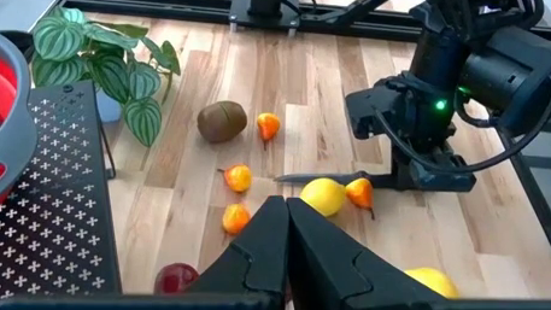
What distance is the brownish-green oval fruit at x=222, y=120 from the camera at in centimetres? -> 50.3
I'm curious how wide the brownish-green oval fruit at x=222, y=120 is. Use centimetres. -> 6.3
